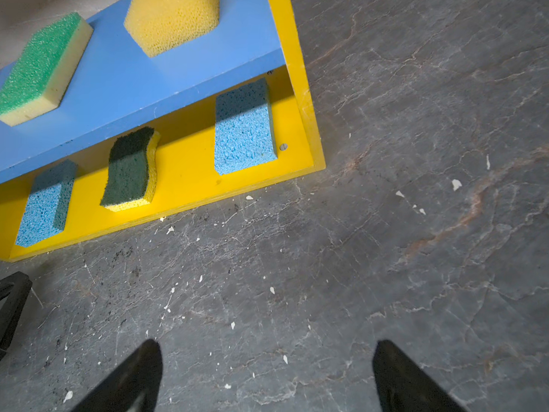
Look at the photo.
[request] the depth at the surface at 301,363, in meters? Reply in plain English.
[reply] That's 0.219 m.
[request] Checking: how far is the surface at 363,330 from the surface at 462,4, in meters? Reply in plain English.
[reply] Looks like 0.378 m.
[request] In this image, which is closer: the surface at 363,330 or the surface at 139,373? Reply in plain English.
[reply] The surface at 139,373, I think.
